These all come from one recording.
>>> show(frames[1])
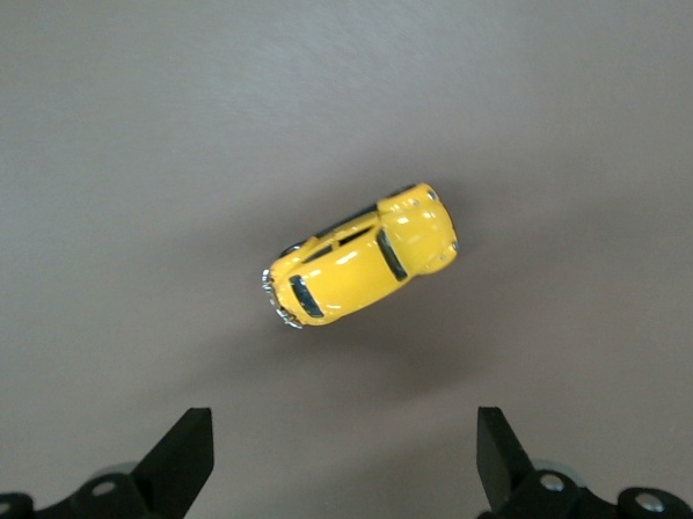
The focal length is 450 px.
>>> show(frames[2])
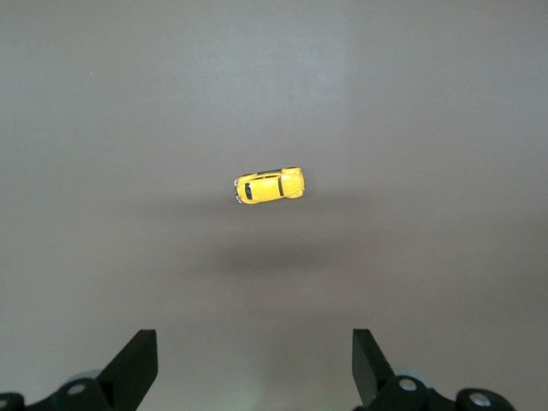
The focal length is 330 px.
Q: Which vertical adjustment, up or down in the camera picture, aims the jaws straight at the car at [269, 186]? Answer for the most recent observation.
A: Up
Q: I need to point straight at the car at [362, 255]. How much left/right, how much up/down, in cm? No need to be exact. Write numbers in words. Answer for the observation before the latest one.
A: Right: zero centimetres and up: five centimetres
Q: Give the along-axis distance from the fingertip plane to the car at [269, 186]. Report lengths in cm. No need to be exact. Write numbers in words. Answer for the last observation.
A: Thirty-five centimetres
